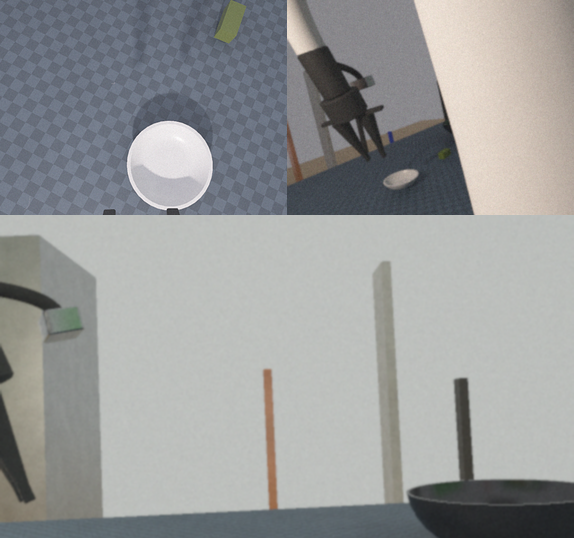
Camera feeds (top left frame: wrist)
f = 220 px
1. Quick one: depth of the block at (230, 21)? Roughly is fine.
The block at (230, 21) sits about 24 cm away.
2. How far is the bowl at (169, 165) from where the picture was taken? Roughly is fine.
Maybe 21 cm.
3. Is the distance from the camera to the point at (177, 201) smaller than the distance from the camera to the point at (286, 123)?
Yes.
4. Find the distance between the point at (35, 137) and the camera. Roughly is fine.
About 21 cm.
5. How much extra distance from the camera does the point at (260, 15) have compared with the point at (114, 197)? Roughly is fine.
I'd say 5 cm.
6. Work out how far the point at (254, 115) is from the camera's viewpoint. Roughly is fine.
It's 24 cm away.
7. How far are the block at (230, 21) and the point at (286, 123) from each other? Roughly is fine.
They're about 12 cm apart.
